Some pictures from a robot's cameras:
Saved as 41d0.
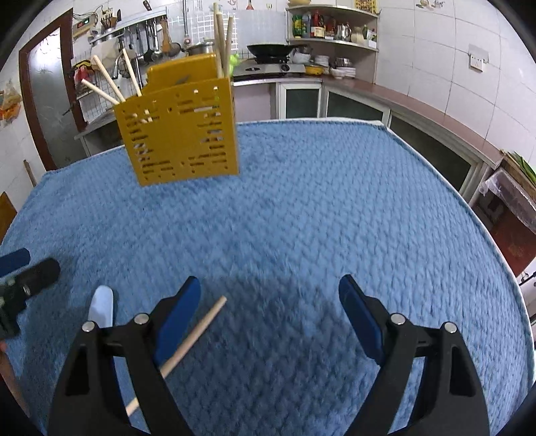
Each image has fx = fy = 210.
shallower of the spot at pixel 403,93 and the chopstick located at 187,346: The chopstick located at 187,346
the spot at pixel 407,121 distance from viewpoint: 666 millimetres
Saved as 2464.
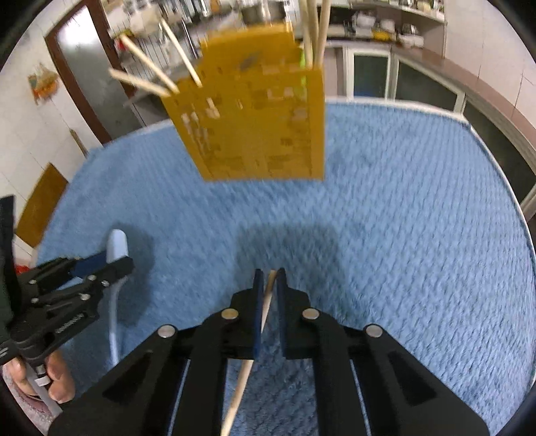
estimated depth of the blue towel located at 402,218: 185 millimetres
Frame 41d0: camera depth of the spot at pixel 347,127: 401 millimetres
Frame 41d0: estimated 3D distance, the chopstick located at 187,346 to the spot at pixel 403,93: 1711 millimetres
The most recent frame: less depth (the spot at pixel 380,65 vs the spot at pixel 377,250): The spot at pixel 377,250
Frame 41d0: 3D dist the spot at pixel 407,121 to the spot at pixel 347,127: 547 millimetres
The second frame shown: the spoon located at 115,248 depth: 164 millimetres
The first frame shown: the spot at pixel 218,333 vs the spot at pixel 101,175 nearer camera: The spot at pixel 218,333
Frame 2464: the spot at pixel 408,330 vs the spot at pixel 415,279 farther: The spot at pixel 415,279
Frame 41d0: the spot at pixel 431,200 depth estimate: 232 millimetres
